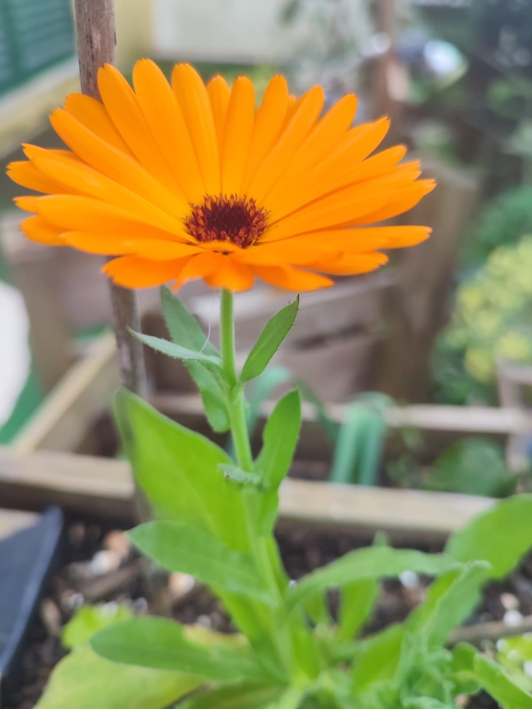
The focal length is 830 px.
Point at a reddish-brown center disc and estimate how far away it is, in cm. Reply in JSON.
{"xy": [227, 220], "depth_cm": 14.3}
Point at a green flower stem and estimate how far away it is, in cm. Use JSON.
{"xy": [234, 384], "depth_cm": 13.9}
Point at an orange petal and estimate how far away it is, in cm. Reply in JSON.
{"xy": [110, 193], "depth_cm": 12.2}
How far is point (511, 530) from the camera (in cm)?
18.1
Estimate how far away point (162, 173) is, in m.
0.139
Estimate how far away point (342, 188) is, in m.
0.128
